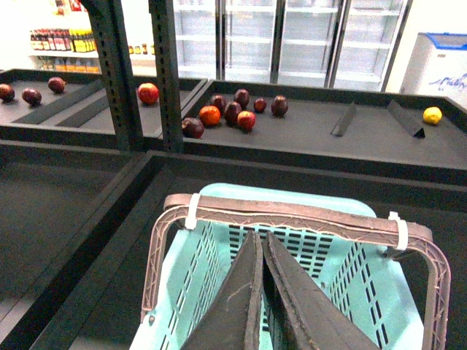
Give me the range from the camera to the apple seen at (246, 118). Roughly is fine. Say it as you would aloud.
One thousand one hundred sixty-two millimetres
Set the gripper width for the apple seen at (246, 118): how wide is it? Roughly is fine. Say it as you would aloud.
Seventy-four millimetres
